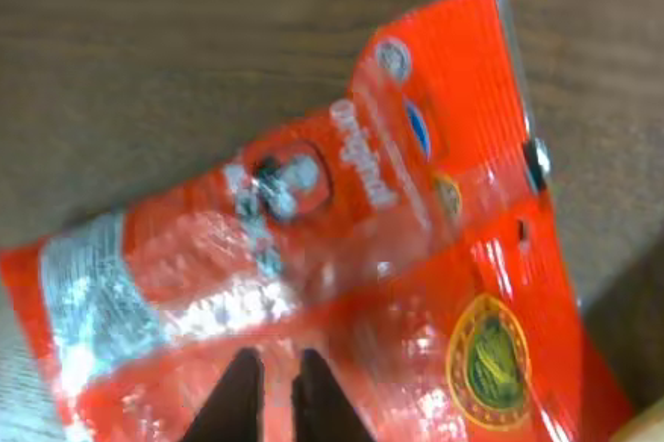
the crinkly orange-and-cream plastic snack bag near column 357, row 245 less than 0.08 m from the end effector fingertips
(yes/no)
Yes.
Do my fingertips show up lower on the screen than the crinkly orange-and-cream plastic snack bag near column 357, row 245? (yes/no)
Yes.
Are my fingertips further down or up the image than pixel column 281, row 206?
Down.
